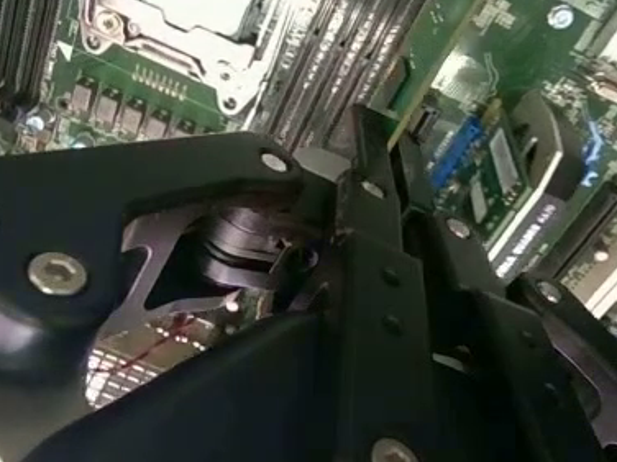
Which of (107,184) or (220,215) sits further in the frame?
(220,215)

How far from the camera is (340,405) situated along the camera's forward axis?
69 millimetres

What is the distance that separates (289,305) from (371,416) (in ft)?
0.14

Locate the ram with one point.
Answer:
(463, 15)

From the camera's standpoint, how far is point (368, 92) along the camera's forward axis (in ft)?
0.78

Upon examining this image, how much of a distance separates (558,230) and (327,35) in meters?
0.12

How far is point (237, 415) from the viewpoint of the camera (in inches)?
2.79

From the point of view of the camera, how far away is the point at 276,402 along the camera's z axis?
7.5cm

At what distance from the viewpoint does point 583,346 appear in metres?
0.11

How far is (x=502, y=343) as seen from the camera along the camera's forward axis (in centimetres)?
9.1

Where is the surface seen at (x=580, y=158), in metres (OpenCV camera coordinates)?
(0.075, -0.020, 0.177)

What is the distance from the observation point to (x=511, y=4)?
21.5 cm

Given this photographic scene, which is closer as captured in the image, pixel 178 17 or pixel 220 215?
pixel 220 215

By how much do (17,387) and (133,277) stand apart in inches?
1.10

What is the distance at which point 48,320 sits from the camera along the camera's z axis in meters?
0.07

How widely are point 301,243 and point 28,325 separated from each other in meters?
0.06

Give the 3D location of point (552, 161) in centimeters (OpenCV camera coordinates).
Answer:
(6.7, -1.9, 17.5)

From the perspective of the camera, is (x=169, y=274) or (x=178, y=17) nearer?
(x=169, y=274)
